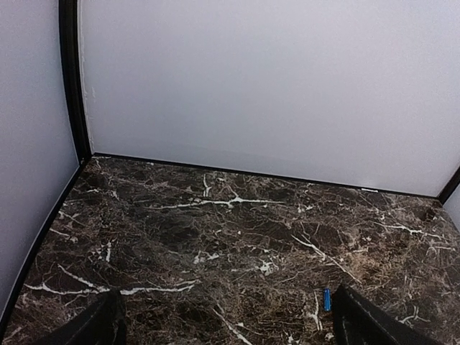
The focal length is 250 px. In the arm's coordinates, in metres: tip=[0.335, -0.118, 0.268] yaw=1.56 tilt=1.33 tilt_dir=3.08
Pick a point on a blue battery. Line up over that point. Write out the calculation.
Blue battery: pixel (326, 292)
Spot straight below the gripper: below the image
Gap right in the image: about 0.219 m
Gap up in the image: about 0.121 m
Image right, in the arm's axes = (cos(yaw), sin(yaw)) = (cos(1.56), sin(1.56)) = (0.011, 1.000)
Image up, in the arm's axes = (-sin(yaw), cos(yaw)) = (-1.000, 0.011)
Move = gap right * image right + gap up * image up = 0.219 * (0.011, 1.000) + 0.121 * (-1.000, 0.011) = (-0.119, 0.220) m
Goal = tip + move = (0.335, -0.118) + (-0.119, 0.220) = (0.216, 0.102) m
Distance to move = sqrt((-0.119)^2 + 0.220^2) = 0.250 m
Lined up to begin with (within 0.02 m)? 0.250 >= 0.02, so no
